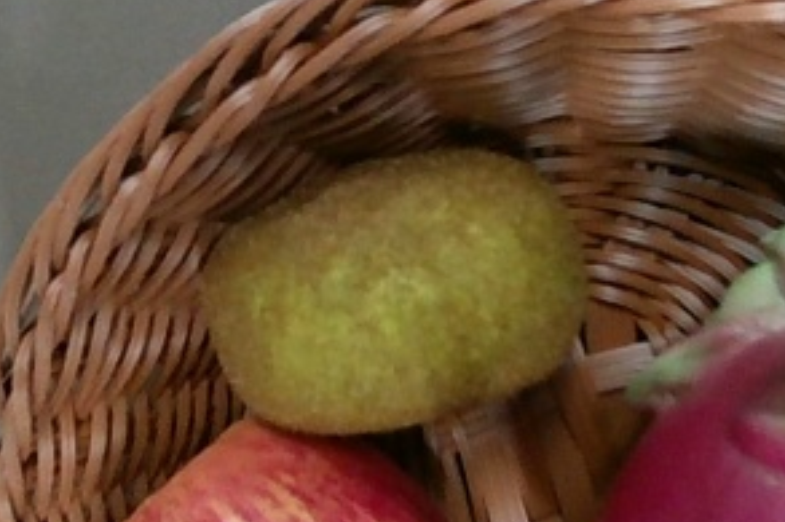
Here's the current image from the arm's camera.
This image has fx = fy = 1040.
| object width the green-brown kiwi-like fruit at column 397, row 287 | 66 millimeters |
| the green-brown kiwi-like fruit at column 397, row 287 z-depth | 170 millimeters |
